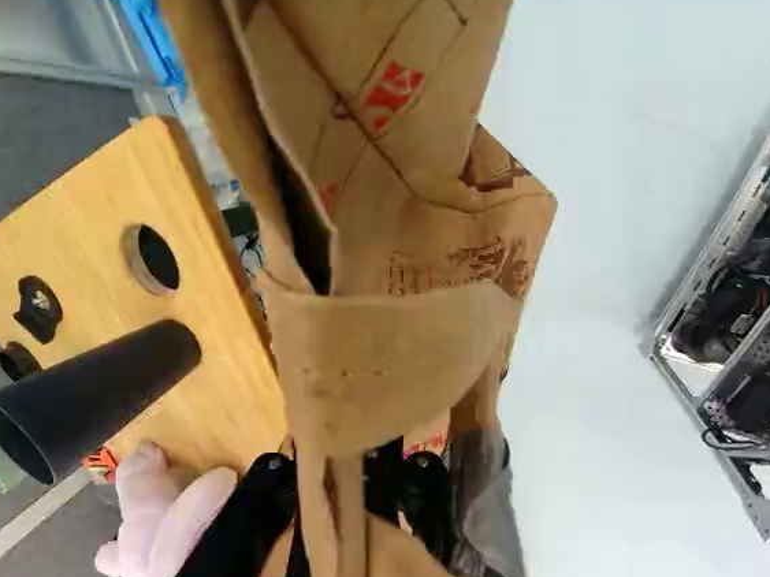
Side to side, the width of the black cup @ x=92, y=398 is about 75 millimeters.
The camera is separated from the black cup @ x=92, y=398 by 271 millimeters.
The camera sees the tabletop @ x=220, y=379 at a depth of 390 millimeters.
